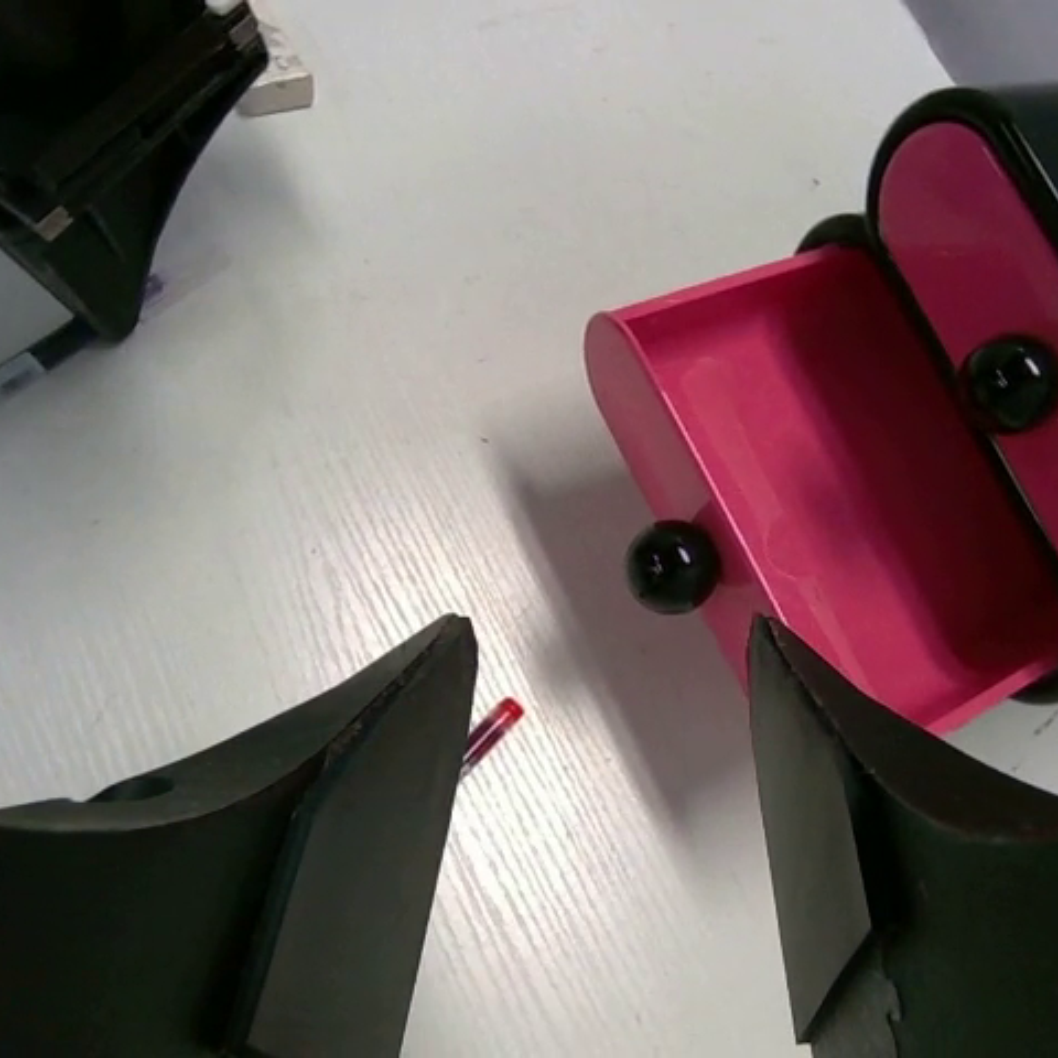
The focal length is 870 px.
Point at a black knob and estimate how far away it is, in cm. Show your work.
Location: (673, 560)
Edge pixels: (627, 567), (719, 567)
Span in the image = 719 − 627 = 92 px
Actual span ≈ 2.9 cm
Depth = focal length × actual span ÷ span in the image = 870 × 2.9 ÷ 92 = 27.4 cm
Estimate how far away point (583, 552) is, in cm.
35.8
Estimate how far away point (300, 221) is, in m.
0.367
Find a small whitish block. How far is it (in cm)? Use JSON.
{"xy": [281, 89], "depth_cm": 37.4}
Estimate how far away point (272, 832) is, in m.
0.071
